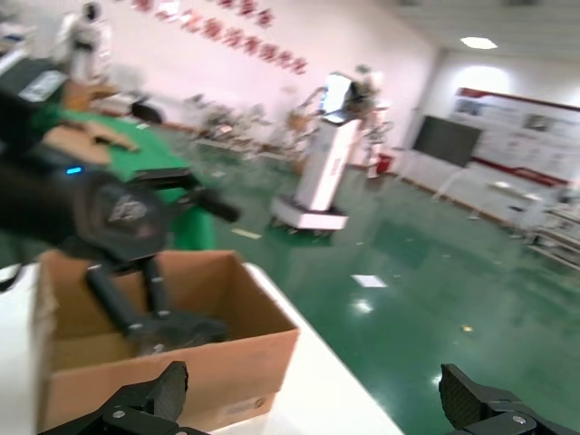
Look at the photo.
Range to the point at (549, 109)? 5.769 m
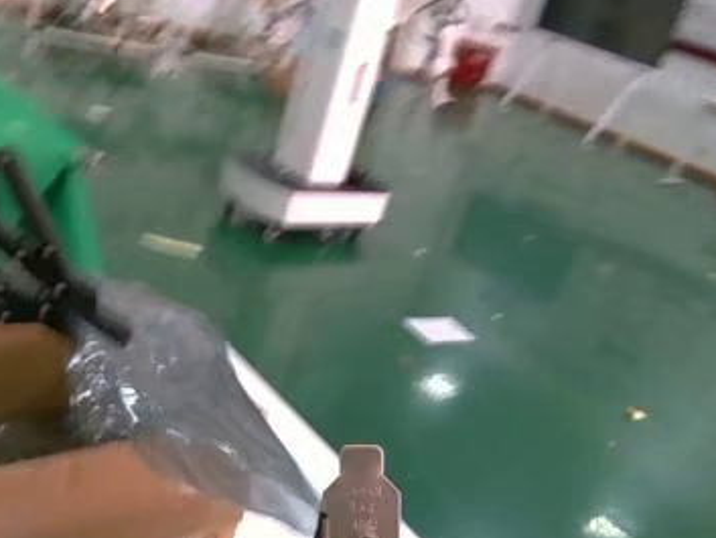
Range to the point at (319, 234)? 3.672 m
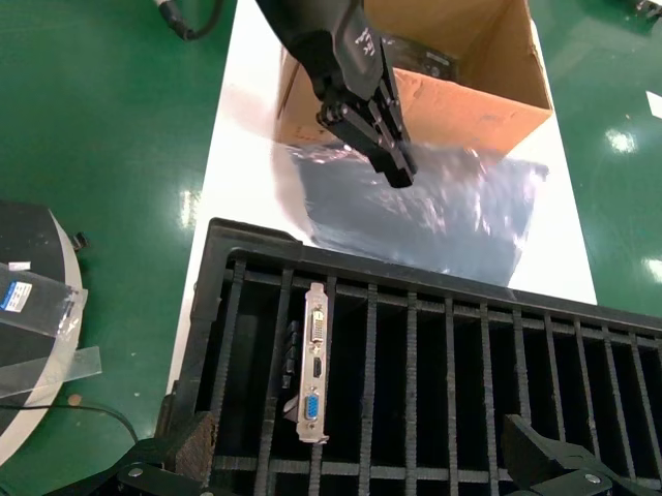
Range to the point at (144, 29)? 1.352 m
